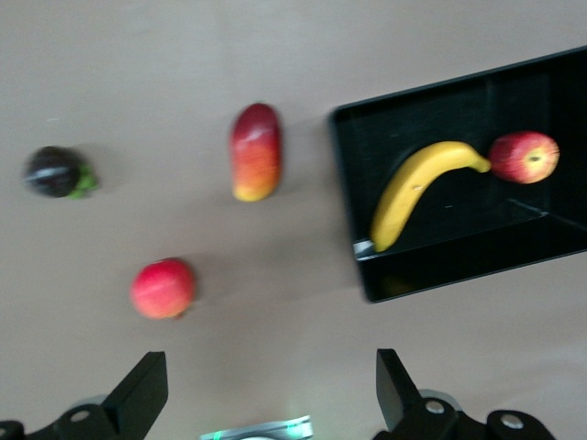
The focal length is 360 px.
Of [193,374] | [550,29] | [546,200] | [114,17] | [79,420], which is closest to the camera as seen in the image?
[79,420]

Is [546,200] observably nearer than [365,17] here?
No

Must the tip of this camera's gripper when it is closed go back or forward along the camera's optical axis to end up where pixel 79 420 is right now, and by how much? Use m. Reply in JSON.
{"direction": "back", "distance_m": 0.064}

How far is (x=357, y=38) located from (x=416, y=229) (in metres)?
0.274

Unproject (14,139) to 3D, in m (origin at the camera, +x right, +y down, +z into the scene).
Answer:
(-0.357, -0.107, 0.446)

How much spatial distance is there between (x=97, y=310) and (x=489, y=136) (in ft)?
2.036

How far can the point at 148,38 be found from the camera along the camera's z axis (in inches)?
16.52

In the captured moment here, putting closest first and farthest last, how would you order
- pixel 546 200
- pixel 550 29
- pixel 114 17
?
pixel 114 17, pixel 550 29, pixel 546 200

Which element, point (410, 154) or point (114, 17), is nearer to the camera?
point (114, 17)

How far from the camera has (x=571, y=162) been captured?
468 mm

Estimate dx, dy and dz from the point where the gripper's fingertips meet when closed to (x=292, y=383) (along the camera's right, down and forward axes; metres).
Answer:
(0.003, 0.208, 0.436)

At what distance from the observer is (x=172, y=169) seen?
47.1 centimetres

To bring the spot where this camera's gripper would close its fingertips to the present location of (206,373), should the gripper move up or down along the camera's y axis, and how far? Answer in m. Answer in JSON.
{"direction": "down", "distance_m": 0.184}

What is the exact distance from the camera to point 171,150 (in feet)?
1.519

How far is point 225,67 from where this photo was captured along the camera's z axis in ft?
1.428

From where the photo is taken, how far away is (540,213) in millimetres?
529

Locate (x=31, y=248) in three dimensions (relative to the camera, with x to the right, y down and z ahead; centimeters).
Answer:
(-37.1, 3.5, 49.4)

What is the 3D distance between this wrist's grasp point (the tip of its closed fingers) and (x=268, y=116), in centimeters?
31.4

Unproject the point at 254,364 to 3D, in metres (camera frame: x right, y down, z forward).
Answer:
(-0.069, 0.231, 0.582)

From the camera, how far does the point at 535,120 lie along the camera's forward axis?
1.587 ft

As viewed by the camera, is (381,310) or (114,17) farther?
(381,310)

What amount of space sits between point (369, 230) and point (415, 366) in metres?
0.268

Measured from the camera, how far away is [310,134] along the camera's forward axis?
0.469 meters

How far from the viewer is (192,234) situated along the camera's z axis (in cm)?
50.2

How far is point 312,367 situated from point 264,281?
0.178 metres

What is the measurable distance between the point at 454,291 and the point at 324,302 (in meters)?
0.210

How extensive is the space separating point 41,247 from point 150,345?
213 millimetres
